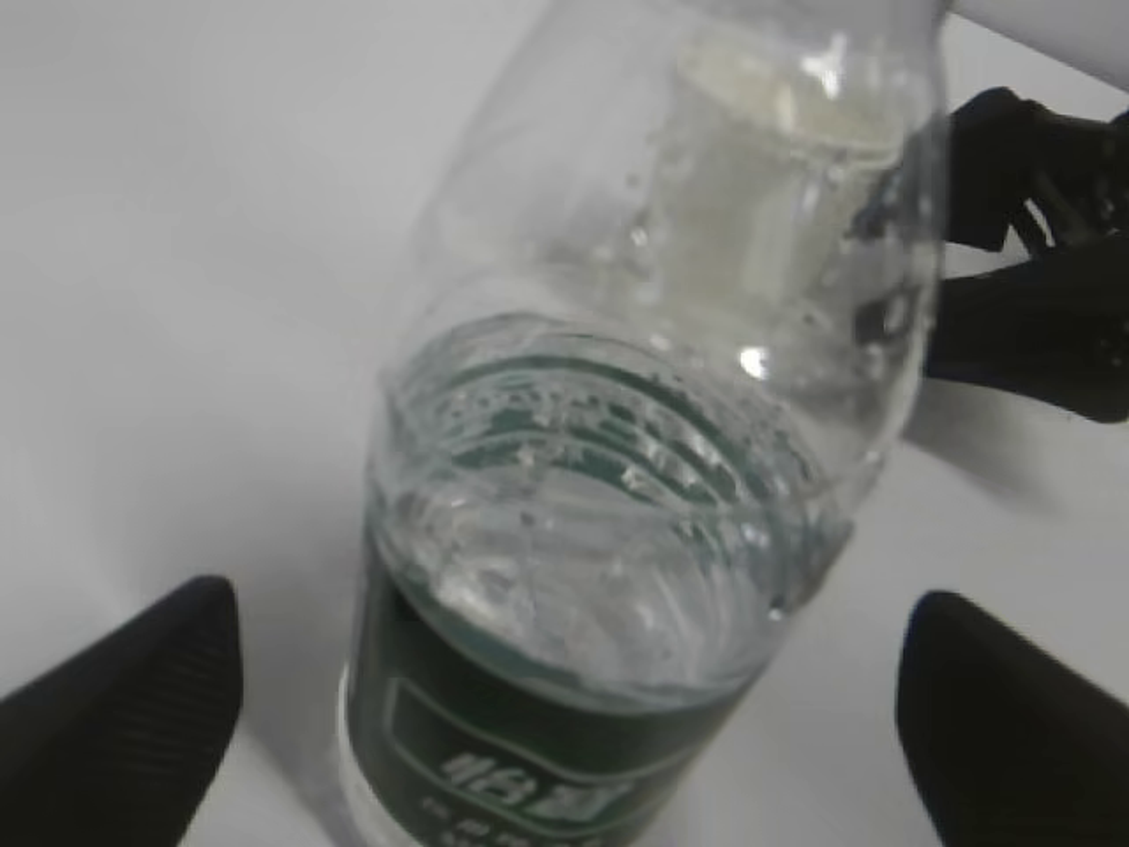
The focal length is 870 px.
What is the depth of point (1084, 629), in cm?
22.2
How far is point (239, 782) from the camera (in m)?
0.152
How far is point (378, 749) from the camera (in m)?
0.121
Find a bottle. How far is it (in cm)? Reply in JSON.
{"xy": [708, 352], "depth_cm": 26.8}
